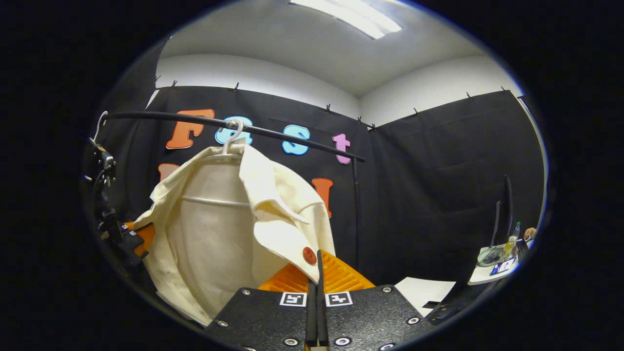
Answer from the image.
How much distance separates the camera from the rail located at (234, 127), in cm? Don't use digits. Twenty-nine centimetres
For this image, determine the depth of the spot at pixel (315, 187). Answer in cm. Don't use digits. One hundred five centimetres
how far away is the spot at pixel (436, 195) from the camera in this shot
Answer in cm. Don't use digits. Ninety-four centimetres
